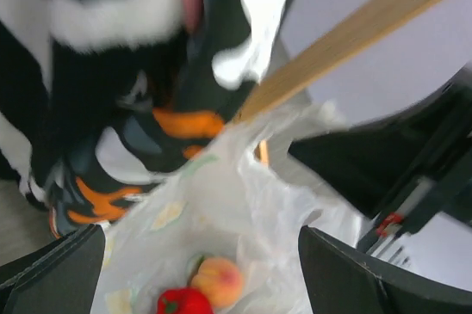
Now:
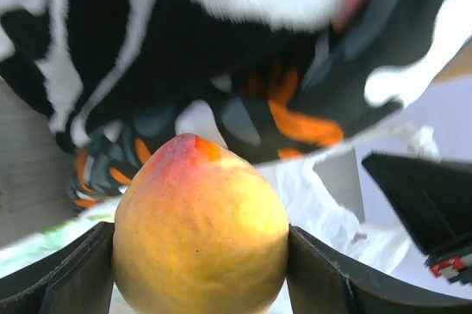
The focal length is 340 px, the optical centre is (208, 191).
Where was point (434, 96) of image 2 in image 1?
[383, 55]
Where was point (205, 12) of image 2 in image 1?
[74, 51]
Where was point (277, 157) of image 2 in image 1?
[186, 159]
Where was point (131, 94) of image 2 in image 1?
[58, 139]
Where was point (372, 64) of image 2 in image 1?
[212, 53]
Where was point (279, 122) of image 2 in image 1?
[166, 127]
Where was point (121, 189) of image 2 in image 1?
hidden
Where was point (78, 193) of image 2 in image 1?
hidden
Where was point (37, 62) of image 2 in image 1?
out of view
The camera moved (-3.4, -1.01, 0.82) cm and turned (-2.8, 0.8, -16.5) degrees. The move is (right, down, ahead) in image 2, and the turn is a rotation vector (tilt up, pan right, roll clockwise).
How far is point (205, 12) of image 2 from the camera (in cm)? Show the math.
In image 1: (74, 51)
Lens distortion: small
Corrected for the turn = (74, 51) rotated by (2.8, -0.8, 16.5) degrees = (114, -4)
Disparity in x = 114 - 205 = -91 px
Pixels from centre = 114 - 208 = -94 px
Depth = (focal length · move right - pixels from centre · move ahead) / disparity = (340 · (-3.4) - (-94) · 0.82) / (-91) = (-1156 - (-77.08)) / (-91) = -1078.92 / (-91) = 11.9 cm
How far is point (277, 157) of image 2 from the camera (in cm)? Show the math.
In image 1: (186, 159)
Lens distortion: small
Corrected for the turn = (186, 159) rotated by (2.8, -0.8, 16.5) degrees = (194, 137)
Disparity in x = 194 - 277 = -83 px
Pixels from centre = 194 - 208 = -14 px
Depth = (focal length · move right - pixels from centre · move ahead) / disparity = (340 · (-3.4) - (-14) · 0.82) / (-83) = (-1156 - (-11.48)) / (-83) = -1144.52 / (-83) = 13.8 cm
